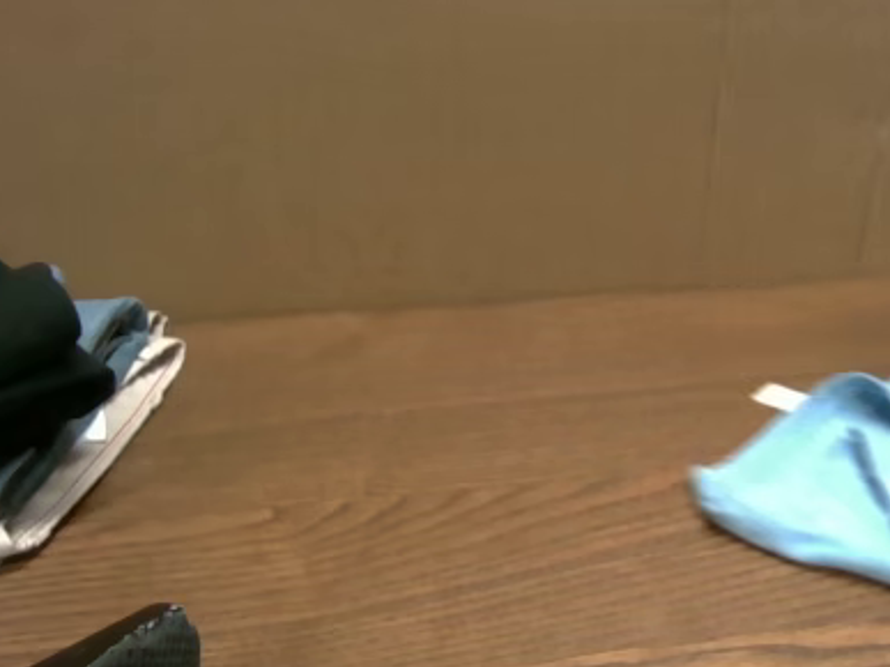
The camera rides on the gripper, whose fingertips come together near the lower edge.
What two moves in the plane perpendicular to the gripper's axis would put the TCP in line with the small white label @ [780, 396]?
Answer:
It's 5.7 in to the right and 5.8 in down.
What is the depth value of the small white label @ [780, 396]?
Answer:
Depth: 19.0 in.
